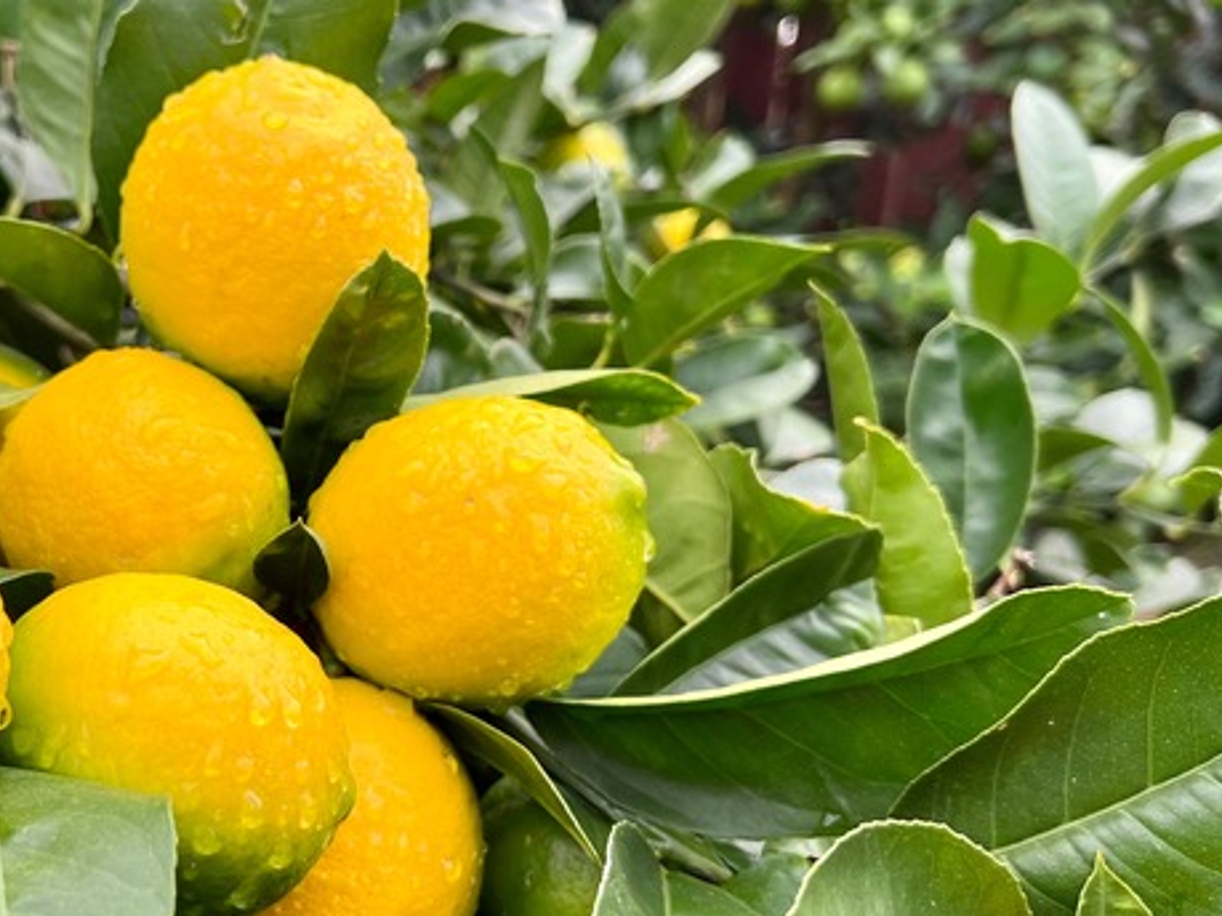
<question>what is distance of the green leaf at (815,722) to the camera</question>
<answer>362 millimetres</answer>
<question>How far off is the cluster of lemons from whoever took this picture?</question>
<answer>329 millimetres</answer>
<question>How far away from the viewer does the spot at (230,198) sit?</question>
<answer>368 millimetres</answer>
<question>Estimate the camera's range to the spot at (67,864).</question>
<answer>290 millimetres</answer>
